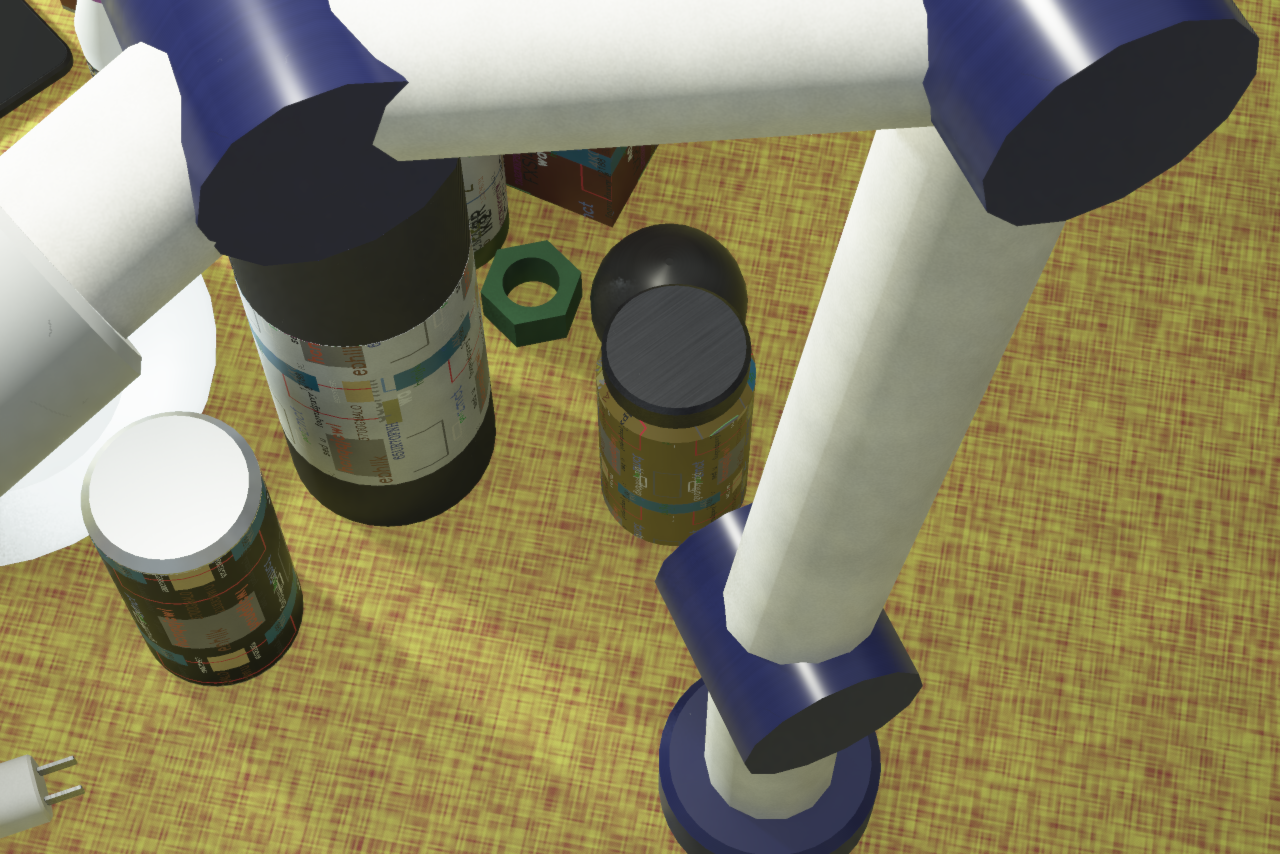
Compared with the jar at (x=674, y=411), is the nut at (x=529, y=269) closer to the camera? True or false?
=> False
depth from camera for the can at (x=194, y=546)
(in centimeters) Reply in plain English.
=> As far as I can tell, the can at (x=194, y=546) is 82.8 centimeters from the camera.
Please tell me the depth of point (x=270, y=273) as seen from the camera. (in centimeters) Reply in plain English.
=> The image puts point (x=270, y=273) at a depth of 79.1 centimeters.
